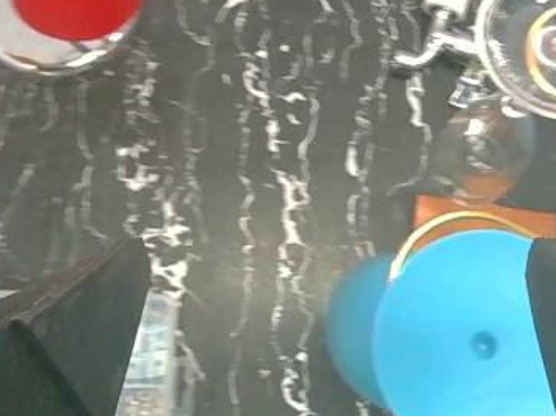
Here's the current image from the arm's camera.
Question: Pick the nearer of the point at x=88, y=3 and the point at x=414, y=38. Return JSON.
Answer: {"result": "point at x=88, y=3"}

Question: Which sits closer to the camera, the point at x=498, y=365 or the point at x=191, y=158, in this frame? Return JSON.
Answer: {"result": "point at x=498, y=365"}

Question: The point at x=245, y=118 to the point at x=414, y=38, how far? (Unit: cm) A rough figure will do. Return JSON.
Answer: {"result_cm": 17}

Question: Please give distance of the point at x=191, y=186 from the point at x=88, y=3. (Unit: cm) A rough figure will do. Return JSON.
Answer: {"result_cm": 23}

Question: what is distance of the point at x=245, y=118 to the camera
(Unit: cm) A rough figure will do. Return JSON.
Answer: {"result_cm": 59}

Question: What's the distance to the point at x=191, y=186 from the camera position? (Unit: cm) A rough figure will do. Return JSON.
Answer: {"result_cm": 58}

